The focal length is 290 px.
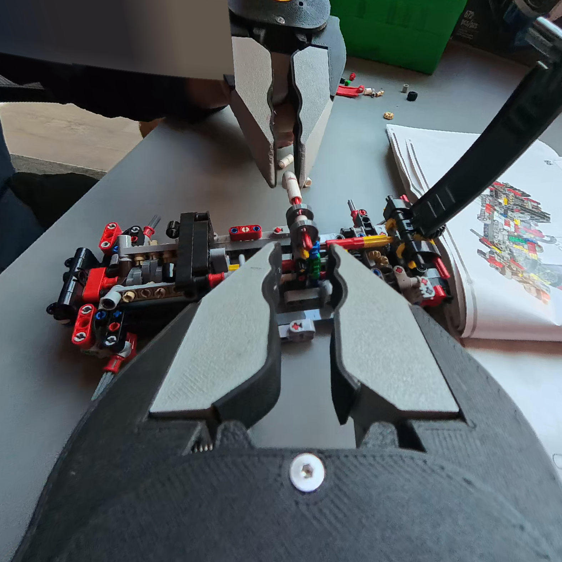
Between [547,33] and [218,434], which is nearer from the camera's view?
[218,434]

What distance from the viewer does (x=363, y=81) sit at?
413 mm

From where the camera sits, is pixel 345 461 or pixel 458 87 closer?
pixel 345 461

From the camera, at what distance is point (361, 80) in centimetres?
41.3

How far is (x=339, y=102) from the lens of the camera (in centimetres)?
37.3

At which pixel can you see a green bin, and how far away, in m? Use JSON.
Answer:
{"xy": [389, 5], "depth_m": 0.392}

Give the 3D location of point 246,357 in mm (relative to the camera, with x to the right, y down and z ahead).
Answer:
(-9, 20, 77)

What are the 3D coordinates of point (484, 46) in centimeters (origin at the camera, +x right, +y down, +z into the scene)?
(38.8, -44.5, 50.5)

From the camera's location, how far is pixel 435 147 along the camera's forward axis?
0.972 feet

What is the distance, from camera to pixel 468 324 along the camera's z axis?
0.168m

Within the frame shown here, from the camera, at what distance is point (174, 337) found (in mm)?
85

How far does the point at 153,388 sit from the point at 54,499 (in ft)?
0.075

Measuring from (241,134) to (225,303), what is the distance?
0.286 meters

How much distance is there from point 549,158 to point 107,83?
0.498m

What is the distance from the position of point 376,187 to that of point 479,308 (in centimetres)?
15.5

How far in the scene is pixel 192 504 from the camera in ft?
0.158

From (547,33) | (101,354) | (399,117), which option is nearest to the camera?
(547,33)

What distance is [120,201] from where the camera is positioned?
25.8 cm
